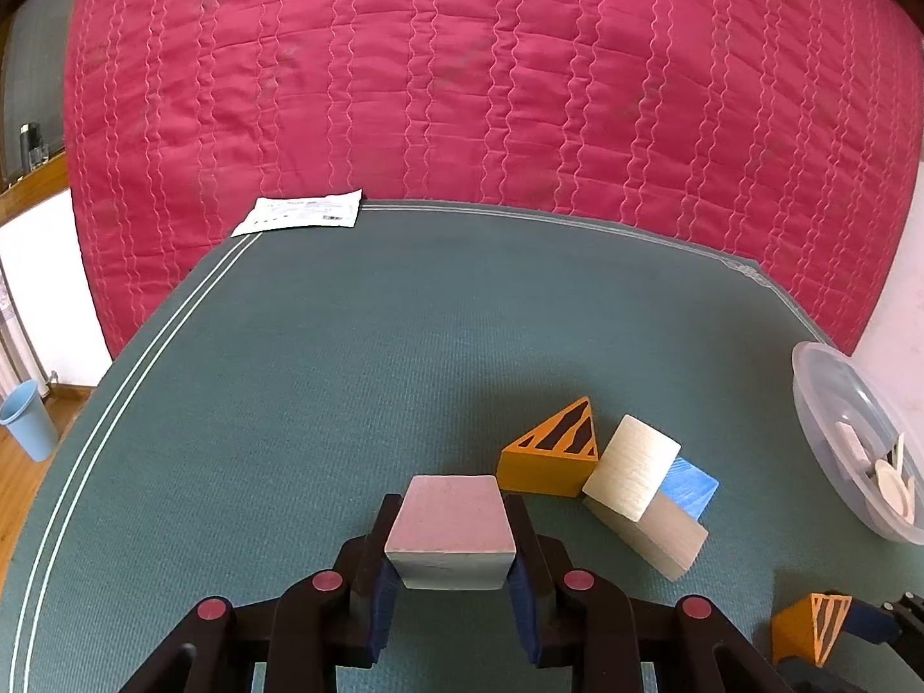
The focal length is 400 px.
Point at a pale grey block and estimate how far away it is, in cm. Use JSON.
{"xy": [452, 532], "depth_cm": 9.7}
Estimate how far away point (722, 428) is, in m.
0.218
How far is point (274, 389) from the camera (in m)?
0.210
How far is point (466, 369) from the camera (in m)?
0.236
